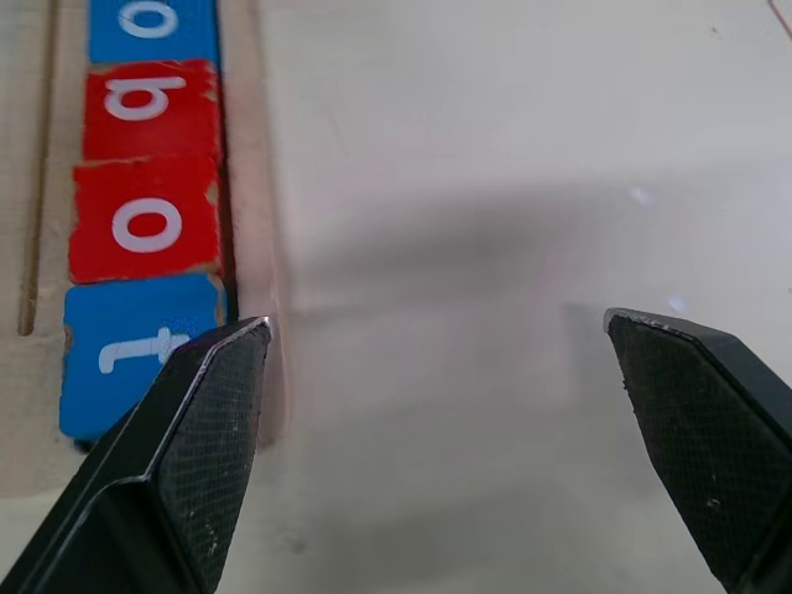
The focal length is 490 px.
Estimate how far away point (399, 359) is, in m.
0.119
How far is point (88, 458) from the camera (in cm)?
5.9
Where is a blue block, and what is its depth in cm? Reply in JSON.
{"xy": [128, 30], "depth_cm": 13.0}
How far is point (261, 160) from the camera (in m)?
0.128
